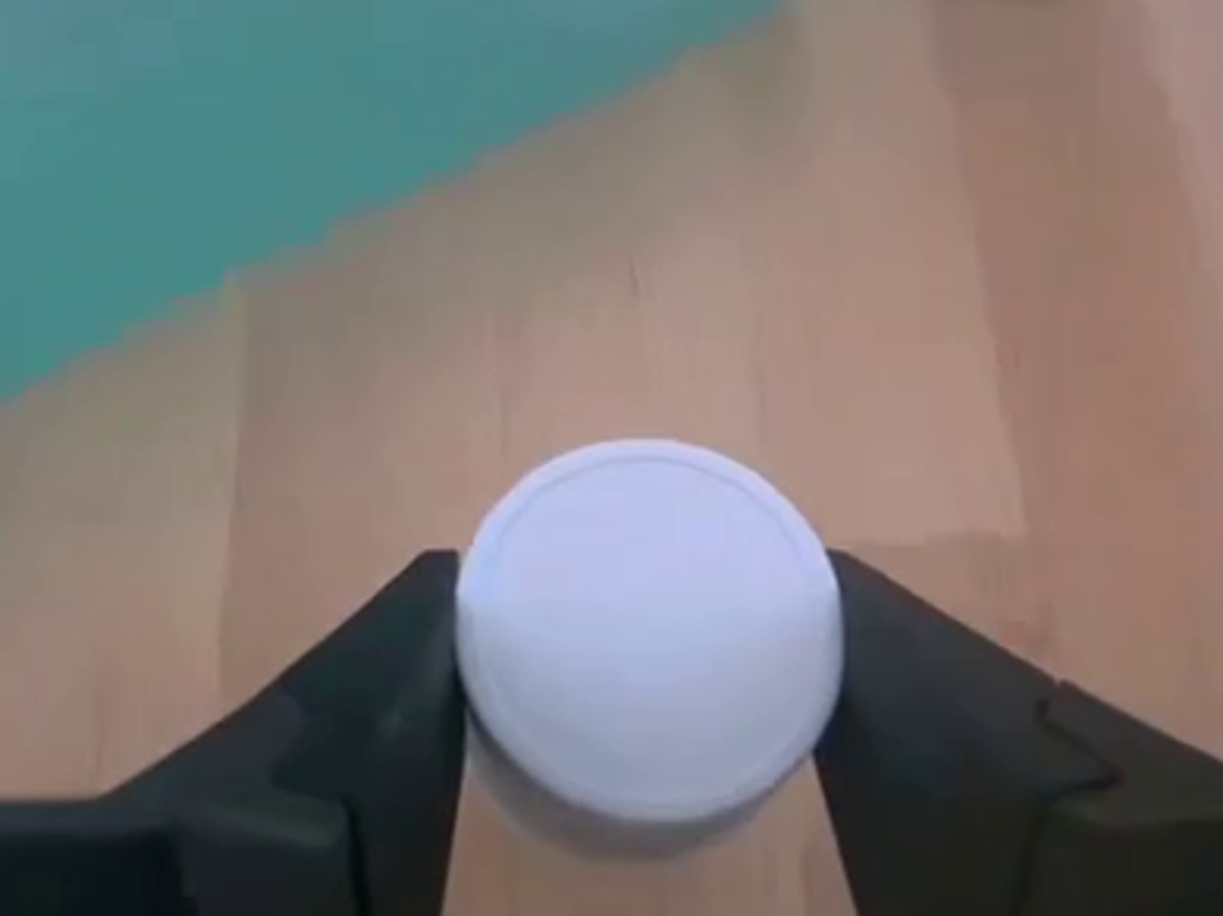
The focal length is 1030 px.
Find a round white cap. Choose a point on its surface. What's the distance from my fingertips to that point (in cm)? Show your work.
Where the fingertips would meet: pixel (619, 635), depth ≈ 10.9 cm
Round white cap: pixel (644, 603), depth ≈ 9.4 cm
Forward = object depth - fingertip depth = 9.4 - 10.9 = -1.5 cm
Right of the fingertips ≈ 0.1 cm
Down from the fingertips ≈ -0.5 cm
Total distance = sqrt(forward^2 + right^2 + down^2) = sqrt((-1.5)^2 + 0.1^2 + (-0.5)^2) = 1.6 cm
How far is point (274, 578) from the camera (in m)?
0.170
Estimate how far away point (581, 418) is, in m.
0.183
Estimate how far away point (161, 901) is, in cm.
4.0
